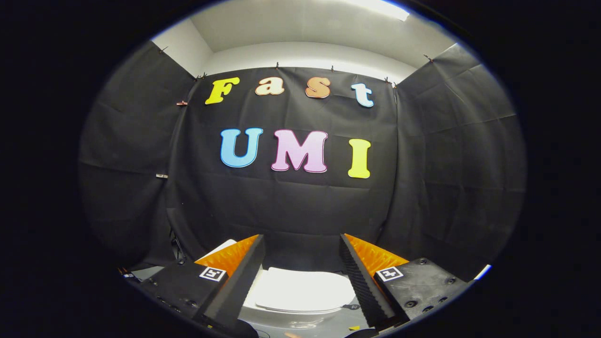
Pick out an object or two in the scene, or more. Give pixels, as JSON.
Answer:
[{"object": "bright light", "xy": [376, 5]}, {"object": "white toilet", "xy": [300, 292]}, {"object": "plain white wall", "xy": [300, 55]}, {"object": "grey floor", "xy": [319, 327]}]

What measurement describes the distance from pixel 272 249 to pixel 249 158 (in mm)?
701

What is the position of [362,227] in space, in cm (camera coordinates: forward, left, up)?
(92.9, -41.9, -45.8)

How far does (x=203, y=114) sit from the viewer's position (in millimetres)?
1033

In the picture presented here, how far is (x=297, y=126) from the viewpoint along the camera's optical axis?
3.332ft

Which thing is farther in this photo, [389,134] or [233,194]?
[389,134]

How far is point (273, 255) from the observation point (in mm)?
881

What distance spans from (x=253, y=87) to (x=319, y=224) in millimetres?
1303

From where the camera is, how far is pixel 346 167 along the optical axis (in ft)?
3.171

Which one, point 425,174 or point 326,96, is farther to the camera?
point 326,96

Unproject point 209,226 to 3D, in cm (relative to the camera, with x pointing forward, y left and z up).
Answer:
(89.8, 65.3, -46.3)

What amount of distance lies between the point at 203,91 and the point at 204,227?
53.79 inches

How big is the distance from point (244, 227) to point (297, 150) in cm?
67.5

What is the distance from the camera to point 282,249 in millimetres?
886

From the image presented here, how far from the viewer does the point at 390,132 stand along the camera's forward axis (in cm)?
105.7

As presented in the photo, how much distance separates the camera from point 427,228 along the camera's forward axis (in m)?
0.650

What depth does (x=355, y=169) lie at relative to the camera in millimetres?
968

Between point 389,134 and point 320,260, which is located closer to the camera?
point 320,260
